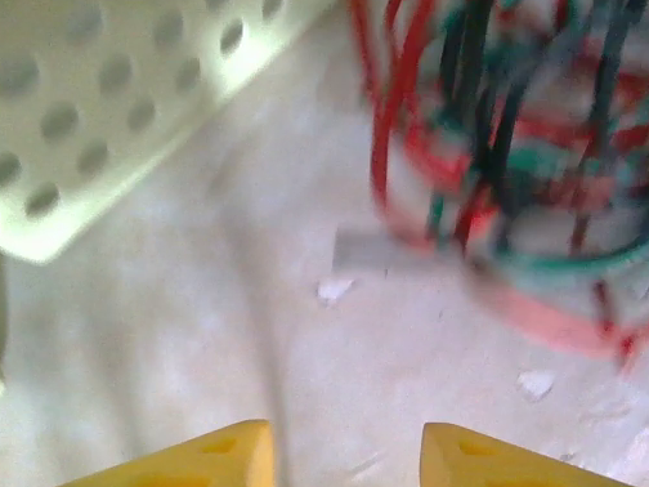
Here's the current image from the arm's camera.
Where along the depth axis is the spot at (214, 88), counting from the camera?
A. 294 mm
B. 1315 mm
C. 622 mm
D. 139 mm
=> D.
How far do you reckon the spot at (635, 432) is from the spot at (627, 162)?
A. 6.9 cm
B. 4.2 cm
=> A.
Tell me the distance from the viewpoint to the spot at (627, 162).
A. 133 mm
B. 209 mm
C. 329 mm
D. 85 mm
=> A.
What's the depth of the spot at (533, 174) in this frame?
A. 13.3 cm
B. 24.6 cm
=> A.
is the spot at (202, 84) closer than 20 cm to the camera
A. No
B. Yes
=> B.
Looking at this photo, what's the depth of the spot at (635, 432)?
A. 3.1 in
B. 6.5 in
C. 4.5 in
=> C.
